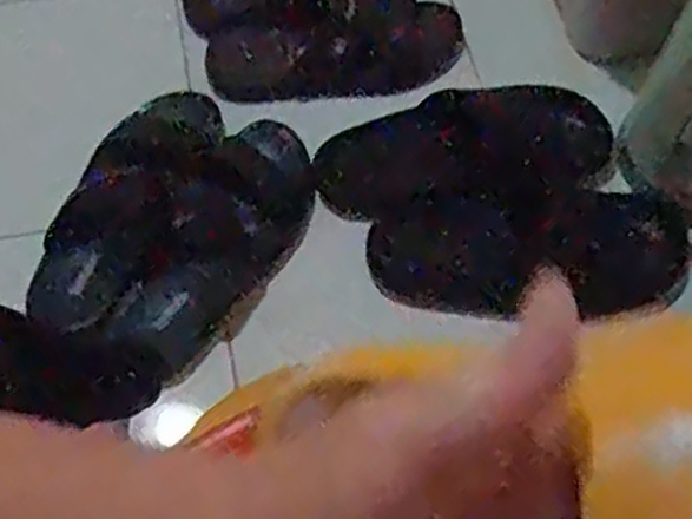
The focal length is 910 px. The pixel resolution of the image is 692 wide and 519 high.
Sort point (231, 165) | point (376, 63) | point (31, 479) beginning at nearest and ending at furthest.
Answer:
point (31, 479), point (231, 165), point (376, 63)

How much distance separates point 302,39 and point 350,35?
0.053m

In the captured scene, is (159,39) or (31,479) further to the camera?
(159,39)

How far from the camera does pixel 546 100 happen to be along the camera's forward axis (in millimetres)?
894

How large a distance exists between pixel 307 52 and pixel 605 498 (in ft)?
2.655

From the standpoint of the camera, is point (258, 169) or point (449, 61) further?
point (449, 61)

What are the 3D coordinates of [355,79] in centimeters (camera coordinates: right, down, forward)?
(1.0, -19.5, 98.2)

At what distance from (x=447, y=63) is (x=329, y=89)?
5.32 inches

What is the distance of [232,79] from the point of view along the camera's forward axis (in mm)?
953

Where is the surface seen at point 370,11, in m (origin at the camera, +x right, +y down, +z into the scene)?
(0.027, -0.272, 0.988)

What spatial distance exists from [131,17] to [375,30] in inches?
10.94

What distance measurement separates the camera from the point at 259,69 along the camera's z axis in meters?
0.968

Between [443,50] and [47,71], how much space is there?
1.432ft

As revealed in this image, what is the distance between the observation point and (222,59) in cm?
95.8

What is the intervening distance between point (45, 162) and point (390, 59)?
16.17 inches

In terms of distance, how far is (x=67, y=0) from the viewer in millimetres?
947

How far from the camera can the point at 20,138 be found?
39.92 inches

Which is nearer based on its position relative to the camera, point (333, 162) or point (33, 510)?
point (33, 510)

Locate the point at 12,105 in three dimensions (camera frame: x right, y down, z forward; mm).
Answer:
(-369, -170, 985)

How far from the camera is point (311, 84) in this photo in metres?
0.975

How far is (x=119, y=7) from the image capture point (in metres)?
0.996

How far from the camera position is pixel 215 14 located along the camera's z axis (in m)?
0.969

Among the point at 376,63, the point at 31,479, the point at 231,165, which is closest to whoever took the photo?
the point at 31,479
